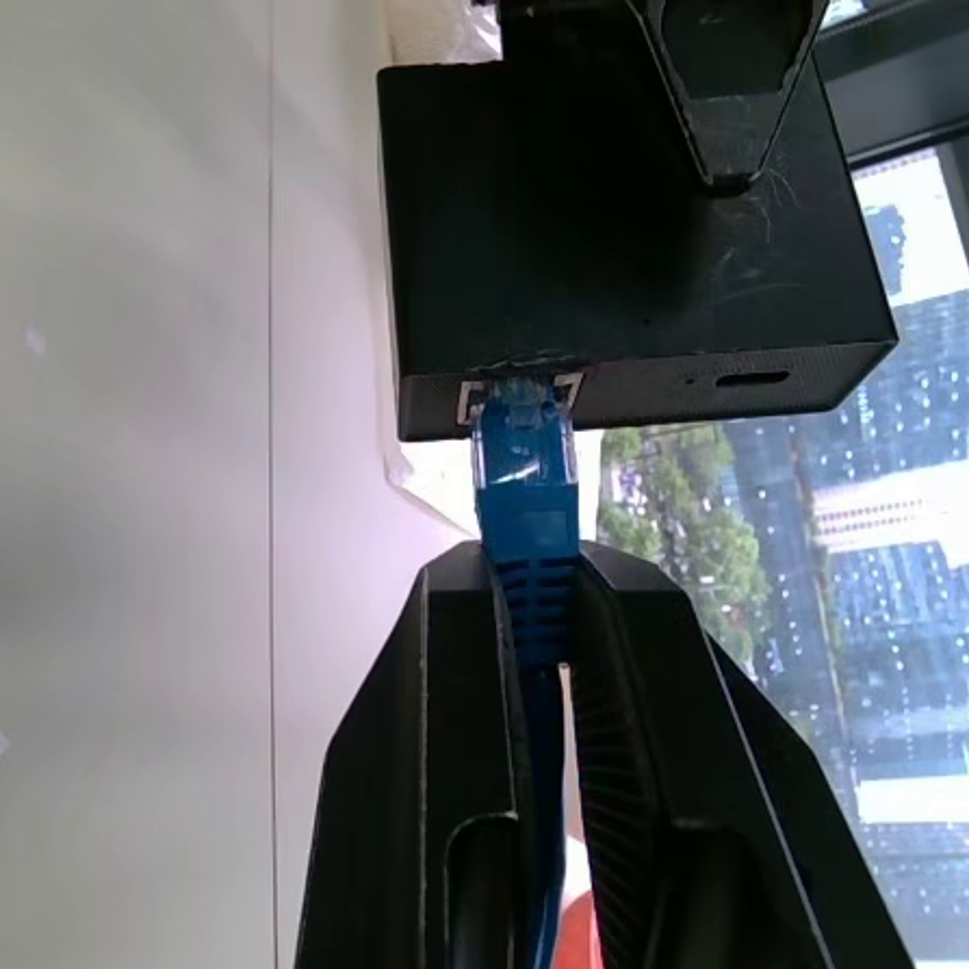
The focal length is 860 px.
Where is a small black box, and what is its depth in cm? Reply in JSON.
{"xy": [558, 248], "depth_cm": 9.9}
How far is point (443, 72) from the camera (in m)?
0.11
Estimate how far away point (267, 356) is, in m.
0.33
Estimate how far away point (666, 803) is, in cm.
6.0
